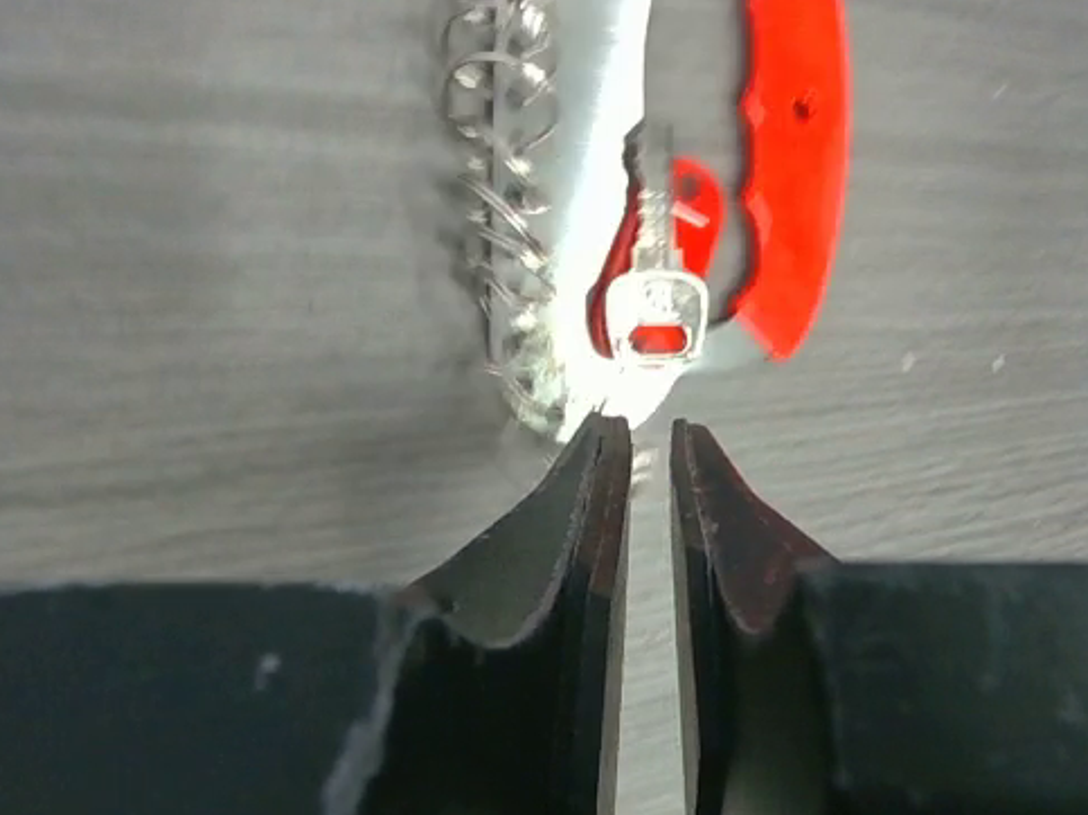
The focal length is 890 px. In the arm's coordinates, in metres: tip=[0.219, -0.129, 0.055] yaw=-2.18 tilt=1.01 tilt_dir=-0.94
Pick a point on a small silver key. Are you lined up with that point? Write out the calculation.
Small silver key: pixel (656, 300)
Spot straight below the gripper: (556, 422)
Offset right in the picture: about 0.020 m
Offset up in the picture: about 0.025 m
Picture right, in the arm's axes = (cos(yaw), sin(yaw)) = (cos(-2.18), sin(-2.18)) = (-0.572, -0.820)
Picture up, in the arm's axes = (-sin(yaw), cos(yaw)) = (0.820, -0.572)
Move = offset right * picture right + offset up * picture up = 0.020 * (-0.572, -0.820) + 0.025 * (0.820, -0.572) = (0.009, -0.031) m
Target = tip + move = (0.219, -0.129) + (0.009, -0.031) = (0.228, -0.160) m
Distance to move = sqrt(0.009^2 + (-0.031)^2) = 0.032 m
Lined up (within 0.02 m)? 0.032 >= 0.02, so no
